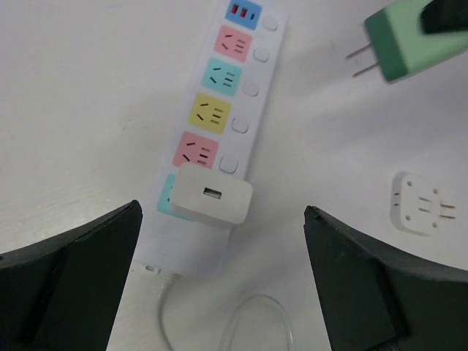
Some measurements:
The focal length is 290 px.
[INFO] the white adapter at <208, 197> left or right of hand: left
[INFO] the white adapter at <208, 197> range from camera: 19.4 centimetres
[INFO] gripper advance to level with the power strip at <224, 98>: 15.2 centimetres
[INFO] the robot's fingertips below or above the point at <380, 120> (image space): below
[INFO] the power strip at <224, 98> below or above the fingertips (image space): above
